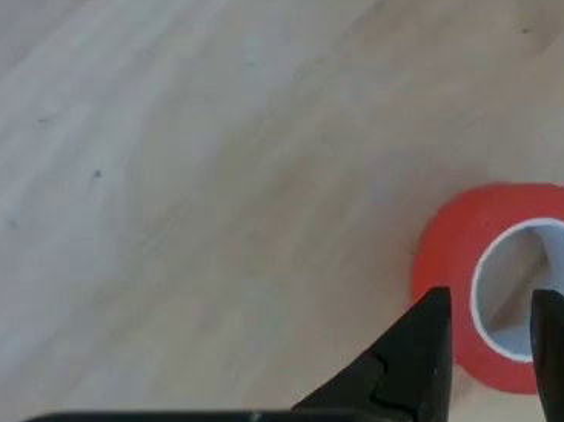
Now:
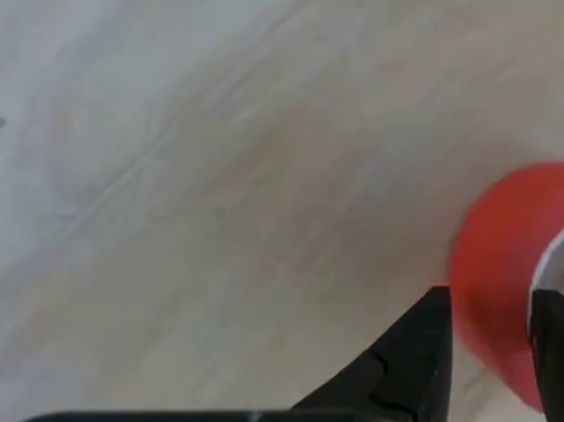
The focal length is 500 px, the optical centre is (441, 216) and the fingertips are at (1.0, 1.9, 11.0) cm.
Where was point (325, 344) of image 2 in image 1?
[323, 340]
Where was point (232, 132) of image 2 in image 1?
[259, 173]
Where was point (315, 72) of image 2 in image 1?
[321, 124]
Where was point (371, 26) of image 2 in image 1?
[363, 85]
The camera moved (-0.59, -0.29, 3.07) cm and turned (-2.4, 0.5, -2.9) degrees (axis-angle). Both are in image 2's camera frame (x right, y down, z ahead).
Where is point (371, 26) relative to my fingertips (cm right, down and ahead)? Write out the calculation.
Match in image 1: (363, 85)
Lens distortion: small
With the camera's turn undone = (363, 85) rotated by (2.4, -0.5, 2.9) degrees = (365, 58)
Shift in y = 58 - 26 = 32 px
Pixels from centre = 58 - 216 = -158 px
Depth = (focal length * move down - pixels from centre * move ahead) / shift = (500 * (-0.29) - (-158) * 3.07) / 32 = (-145 - (-485.06)) / 32 = 340.06 / 32 = 10.6 cm
Right of the camera = (x - centre x) * depth / focal length = (371 - 441) * 10.6 / 500 = -1.5 cm
Down from the camera = (y - centre y) * depth / focal length = (26 - 216) * 10.6 / 500 = -4.0 cm
From the fingertips = (right, down, depth) - fingertips = (-1.5, -4.0, 10.6) - (1.0, 1.9, 11.0) = (-2.5, -5.9, -0.4) cm
Would closing now pinch that exact spot? no
